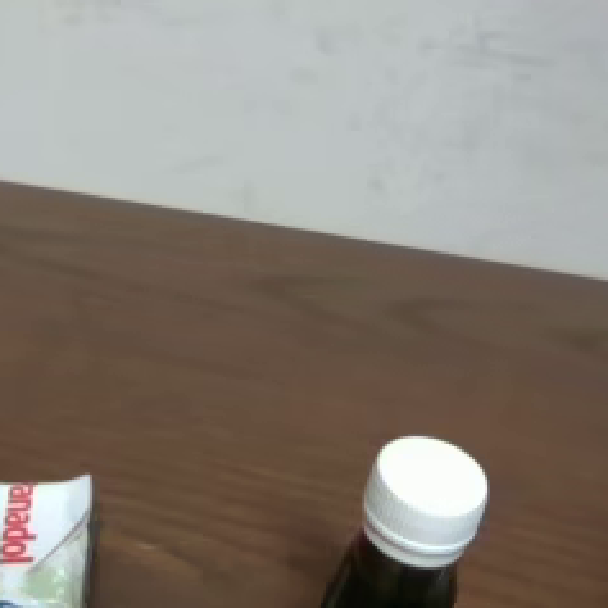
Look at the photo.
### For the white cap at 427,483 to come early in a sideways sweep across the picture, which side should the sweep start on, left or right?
right

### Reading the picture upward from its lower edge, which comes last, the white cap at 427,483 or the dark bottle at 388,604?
the white cap

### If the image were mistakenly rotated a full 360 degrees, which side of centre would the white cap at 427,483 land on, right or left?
right

